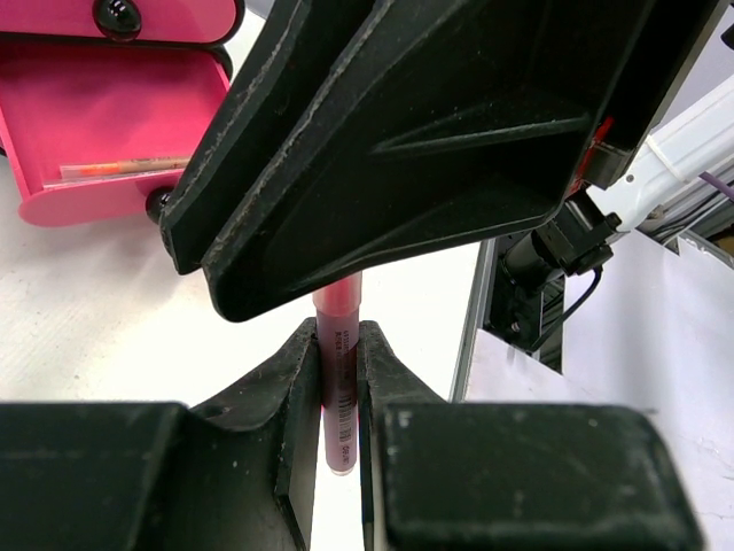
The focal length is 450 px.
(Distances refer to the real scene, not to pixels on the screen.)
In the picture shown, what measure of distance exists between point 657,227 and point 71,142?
817 millimetres

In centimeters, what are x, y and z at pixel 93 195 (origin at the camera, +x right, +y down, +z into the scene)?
(-18.0, -5.7, 30.4)

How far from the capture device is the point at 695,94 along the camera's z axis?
0.60 metres

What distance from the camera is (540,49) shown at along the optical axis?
86 millimetres

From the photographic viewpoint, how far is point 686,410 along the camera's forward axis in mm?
571

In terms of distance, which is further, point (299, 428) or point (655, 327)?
point (655, 327)

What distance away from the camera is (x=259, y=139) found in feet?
0.26

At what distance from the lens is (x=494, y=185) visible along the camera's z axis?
103 millimetres

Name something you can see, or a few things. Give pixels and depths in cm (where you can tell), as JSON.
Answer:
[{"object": "thin pink pen", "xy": [341, 392], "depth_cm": 12.8}, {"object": "orange pen", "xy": [127, 169]}, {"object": "pink drawer", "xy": [104, 127], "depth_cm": 35.6}]

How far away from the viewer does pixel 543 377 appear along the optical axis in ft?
1.65

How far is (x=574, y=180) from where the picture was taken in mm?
101

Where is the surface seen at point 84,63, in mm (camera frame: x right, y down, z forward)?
(-221, -174, 359)

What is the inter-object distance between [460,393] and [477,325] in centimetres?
8.6

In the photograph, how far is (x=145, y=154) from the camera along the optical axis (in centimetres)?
36.2

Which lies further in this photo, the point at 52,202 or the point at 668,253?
the point at 668,253

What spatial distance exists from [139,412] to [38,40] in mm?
386

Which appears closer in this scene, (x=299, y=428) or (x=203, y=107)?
(x=299, y=428)

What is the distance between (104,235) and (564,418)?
42.5cm
